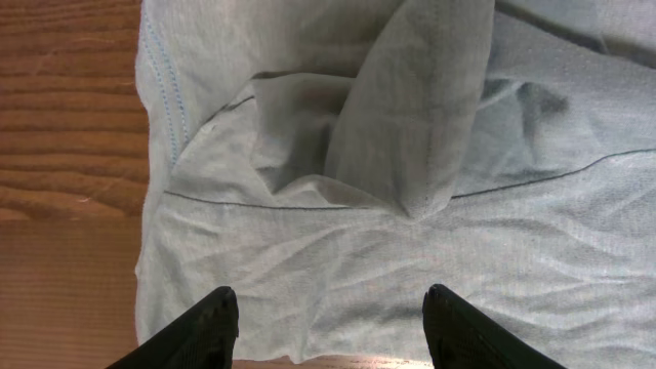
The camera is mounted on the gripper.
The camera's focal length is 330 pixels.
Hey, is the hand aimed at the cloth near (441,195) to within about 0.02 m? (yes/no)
No.
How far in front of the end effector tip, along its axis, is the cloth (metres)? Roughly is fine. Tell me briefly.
0.06 m ahead.
